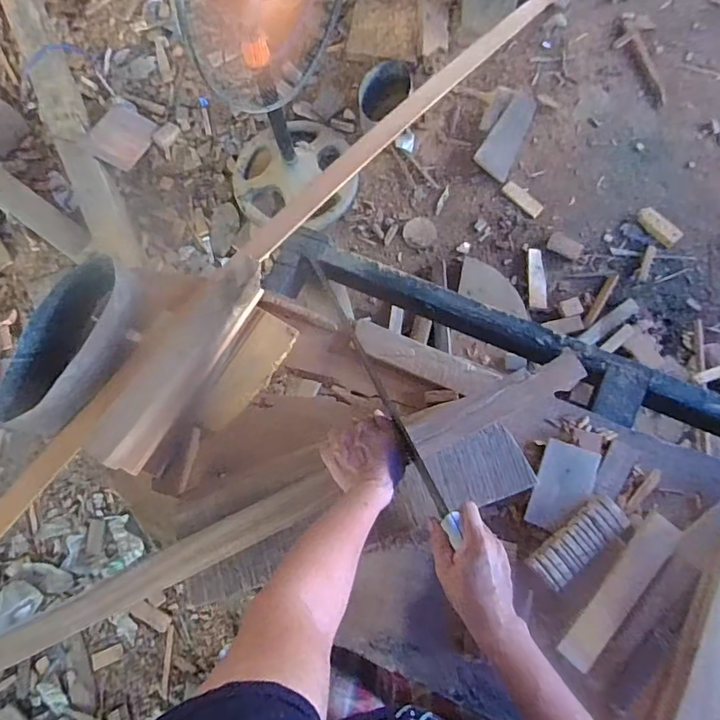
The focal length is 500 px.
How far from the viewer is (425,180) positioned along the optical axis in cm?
156.5

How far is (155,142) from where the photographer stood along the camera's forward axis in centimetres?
168.3

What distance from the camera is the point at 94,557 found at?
1.439 metres

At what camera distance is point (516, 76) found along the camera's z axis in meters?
1.657

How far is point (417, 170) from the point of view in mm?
1574

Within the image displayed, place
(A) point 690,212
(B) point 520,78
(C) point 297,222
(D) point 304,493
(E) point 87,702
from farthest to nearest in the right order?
(B) point 520,78
(A) point 690,212
(E) point 87,702
(C) point 297,222
(D) point 304,493

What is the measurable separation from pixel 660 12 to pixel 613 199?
73.9 cm

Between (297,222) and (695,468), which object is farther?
(297,222)

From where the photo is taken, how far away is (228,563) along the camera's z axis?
62.1 cm

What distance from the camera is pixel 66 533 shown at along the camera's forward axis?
1450 mm

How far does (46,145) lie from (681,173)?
2115 mm

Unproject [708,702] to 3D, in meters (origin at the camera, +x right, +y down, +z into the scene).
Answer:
(0.392, 0.386, 0.566)

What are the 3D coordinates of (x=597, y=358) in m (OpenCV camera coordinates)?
(0.346, -0.001, 0.731)

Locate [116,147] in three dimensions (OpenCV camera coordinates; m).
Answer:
(-0.793, -0.691, 1.635)

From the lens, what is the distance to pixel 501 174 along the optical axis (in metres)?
1.555

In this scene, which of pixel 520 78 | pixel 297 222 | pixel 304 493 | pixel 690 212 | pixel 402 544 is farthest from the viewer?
pixel 520 78

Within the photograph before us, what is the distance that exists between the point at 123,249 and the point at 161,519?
1151mm

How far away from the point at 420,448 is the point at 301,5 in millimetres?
1744

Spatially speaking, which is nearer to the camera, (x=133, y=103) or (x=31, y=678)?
(x=31, y=678)

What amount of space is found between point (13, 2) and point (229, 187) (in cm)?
105.8

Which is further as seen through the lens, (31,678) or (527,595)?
(31,678)

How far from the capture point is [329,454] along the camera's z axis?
61.3 centimetres

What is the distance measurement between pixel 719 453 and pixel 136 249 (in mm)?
1742
